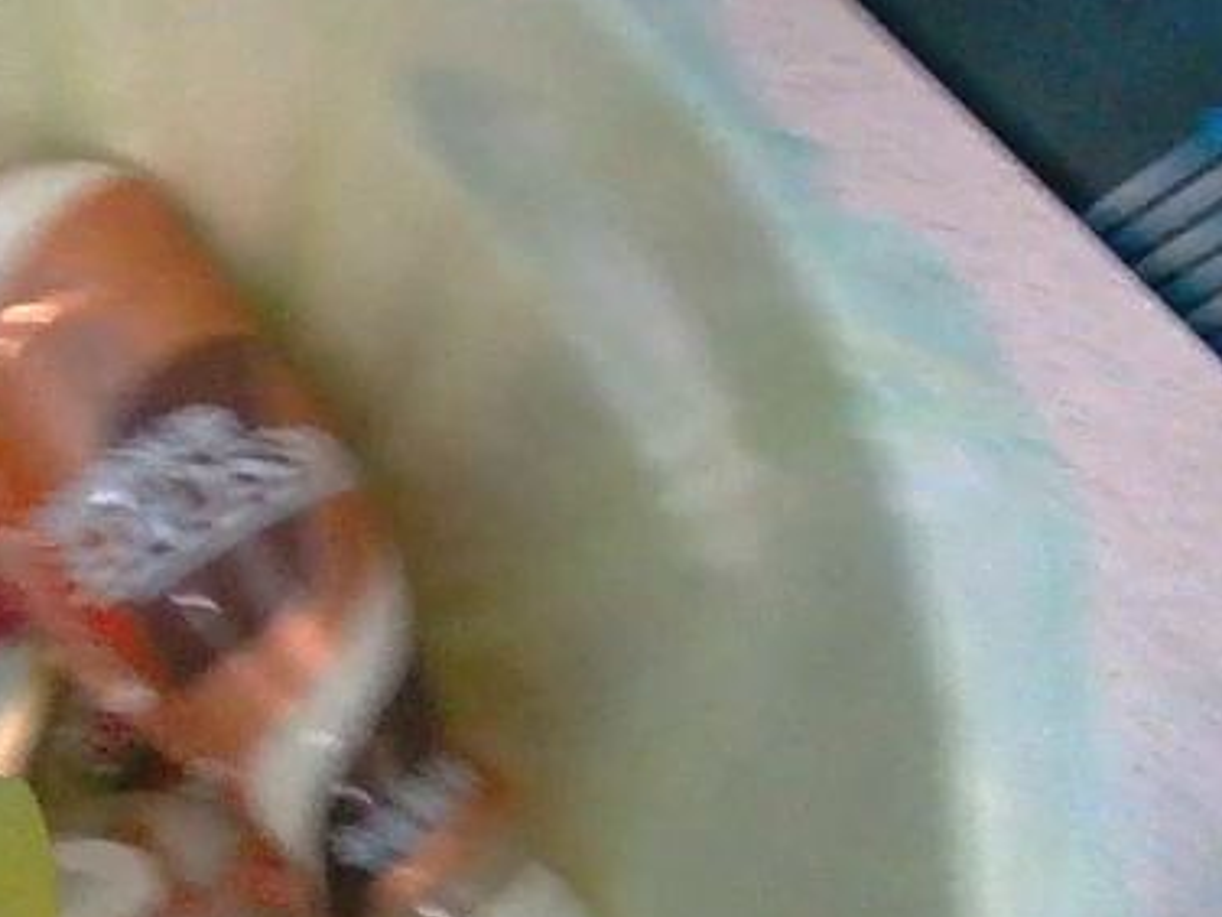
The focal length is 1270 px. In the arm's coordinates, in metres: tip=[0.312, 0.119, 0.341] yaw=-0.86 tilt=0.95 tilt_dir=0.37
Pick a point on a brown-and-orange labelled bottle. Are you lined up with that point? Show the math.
Brown-and-orange labelled bottle: at (167, 534)
Going straight down, the gripper lands at: (332, 886)
Offset right in the image ≈ -0.034 m
Offset up in the image ≈ 0.051 m
Image right, in the arm's axes = (cos(yaw), sin(yaw)) = (cos(-0.86), sin(-0.86)) = (0.652, -0.758)
Image up, in the arm's axes = (-sin(yaw), cos(yaw)) = (0.758, 0.652)
Move = offset right × image right + offset up × image up = -0.034 × (0.652, -0.758) + 0.051 × (0.758, 0.652) = (0.016, 0.059) m
Goal = tip + move = (0.312, 0.119) + (0.016, 0.059) = (0.328, 0.178) m
Length of the move = √(0.016² + 0.059²) = 0.061 m
Lined up (within 0.02 m)? 0.061 ≥ 0.02, so no
